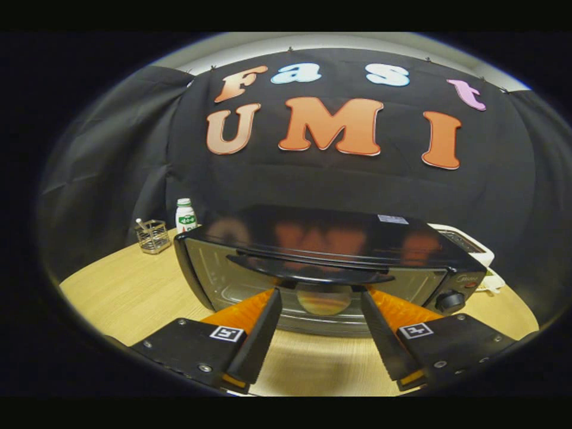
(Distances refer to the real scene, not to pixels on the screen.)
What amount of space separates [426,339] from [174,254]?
24.83 inches

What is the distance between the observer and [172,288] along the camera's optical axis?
0.354 metres

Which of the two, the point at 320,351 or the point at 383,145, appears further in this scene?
the point at 383,145

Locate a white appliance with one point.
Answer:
(472,242)

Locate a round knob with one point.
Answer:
[449, 302]

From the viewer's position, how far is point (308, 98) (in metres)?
0.639

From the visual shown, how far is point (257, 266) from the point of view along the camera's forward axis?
16.5 centimetres

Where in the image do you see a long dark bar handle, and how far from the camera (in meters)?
[310,269], 0.157 meters

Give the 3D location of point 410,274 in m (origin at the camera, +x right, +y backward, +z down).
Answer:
(0.109, -0.140, 0.062)

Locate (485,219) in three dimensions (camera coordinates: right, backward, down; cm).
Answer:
(85.3, -50.8, 1.2)

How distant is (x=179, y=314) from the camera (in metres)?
0.272

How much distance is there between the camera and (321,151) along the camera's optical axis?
27.50 inches

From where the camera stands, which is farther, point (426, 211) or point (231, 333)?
point (426, 211)

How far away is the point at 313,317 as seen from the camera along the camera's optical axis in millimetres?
196

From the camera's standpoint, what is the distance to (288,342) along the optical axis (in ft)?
0.711

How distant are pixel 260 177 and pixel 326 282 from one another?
737 millimetres

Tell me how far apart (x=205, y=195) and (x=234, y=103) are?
1.796ft

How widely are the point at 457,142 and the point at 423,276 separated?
0.743m

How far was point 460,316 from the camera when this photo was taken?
0.055 m

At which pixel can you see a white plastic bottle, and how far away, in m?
[185,215], 0.523 m

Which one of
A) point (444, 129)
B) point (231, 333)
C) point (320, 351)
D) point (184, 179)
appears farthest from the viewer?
point (184, 179)
